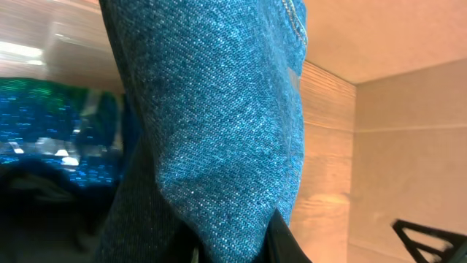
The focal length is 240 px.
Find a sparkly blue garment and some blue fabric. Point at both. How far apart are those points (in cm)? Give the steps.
Sparkly blue garment: pixel (60, 119), depth ≈ 26.5 cm
Blue fabric: pixel (203, 95), depth ≈ 7.1 cm
Difference across the image ≈ 18.6 cm
Depth difference = 26.5 − 7.1 = 19.4 cm
Total distance = √(difference across the image² + depth difference²) = √(18.6² + 19.4²) = 26.9 cm
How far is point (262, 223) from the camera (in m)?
0.07
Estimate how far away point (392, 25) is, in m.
0.48
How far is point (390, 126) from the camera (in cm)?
76.6
